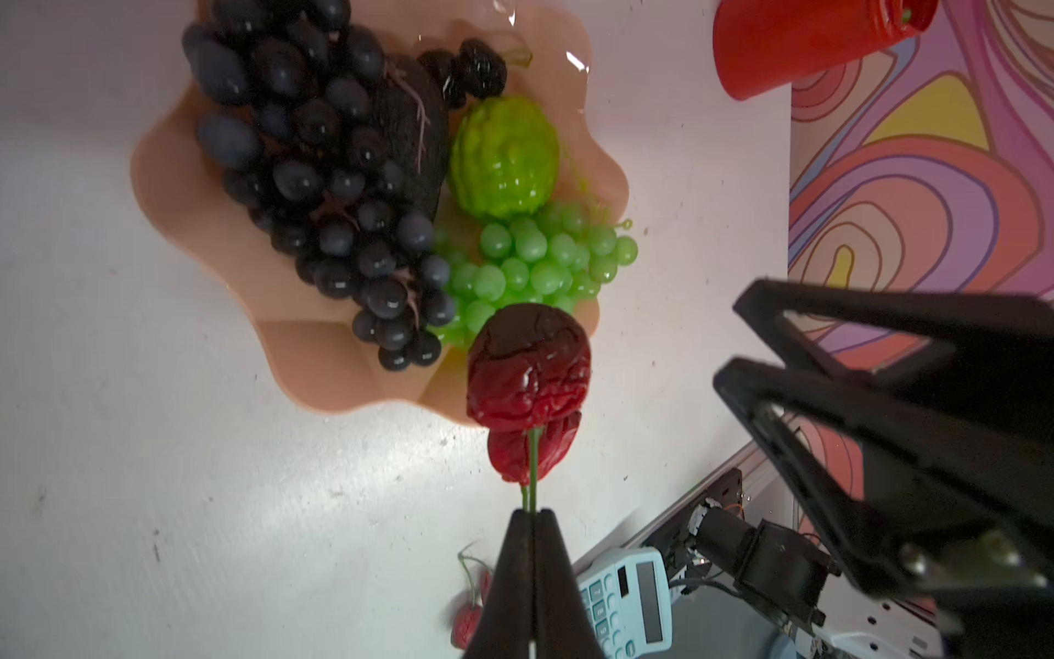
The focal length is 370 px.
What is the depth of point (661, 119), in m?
0.374
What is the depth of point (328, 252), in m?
0.167
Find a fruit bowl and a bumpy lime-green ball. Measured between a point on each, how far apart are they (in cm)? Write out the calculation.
Fruit bowl: pixel (327, 372), depth ~ 18.7 cm
Bumpy lime-green ball: pixel (503, 172), depth ~ 20.3 cm
Offset across the image ~ 13.4 cm
Depth offset = 20.3 - 18.7 = 1.6 cm
Straight-line distance = sqrt(offset across the image**2 + depth offset**2) = sqrt(13.4**2 + 1.6**2) = 13.5 cm
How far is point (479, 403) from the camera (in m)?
0.088
